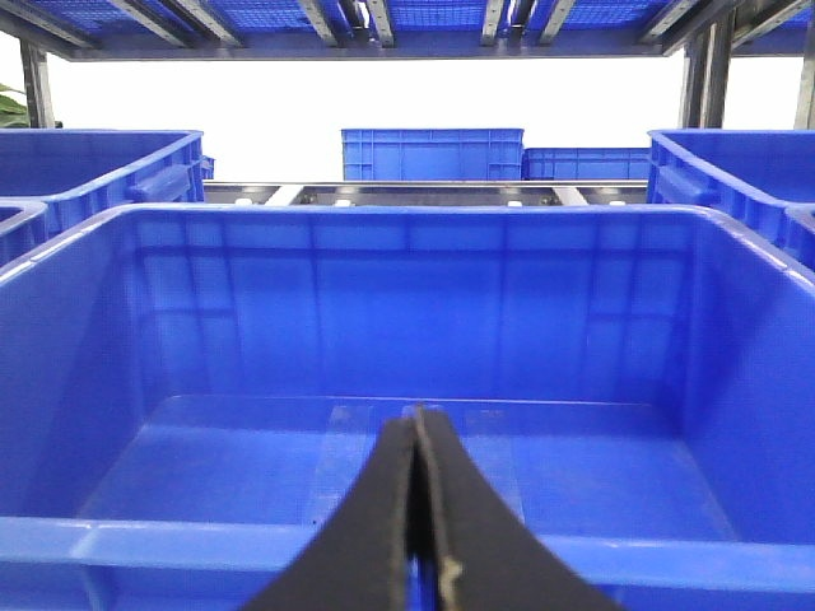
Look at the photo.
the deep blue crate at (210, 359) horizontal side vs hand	Left
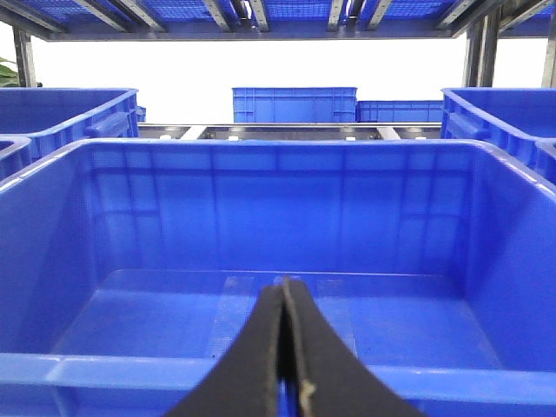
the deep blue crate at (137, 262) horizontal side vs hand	Left
